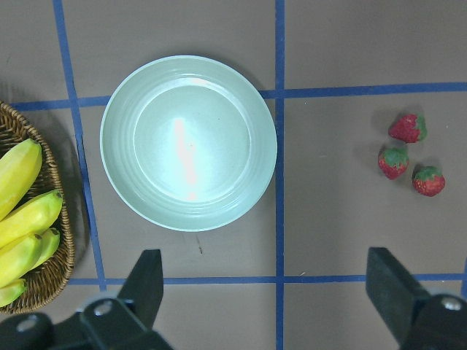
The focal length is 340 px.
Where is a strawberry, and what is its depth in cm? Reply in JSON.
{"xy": [428, 181], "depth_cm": 37.5}
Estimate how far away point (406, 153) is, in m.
0.38
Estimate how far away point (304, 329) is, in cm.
46.4
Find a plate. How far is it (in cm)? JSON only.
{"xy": [188, 141], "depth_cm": 39.2}
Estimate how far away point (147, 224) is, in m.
0.43
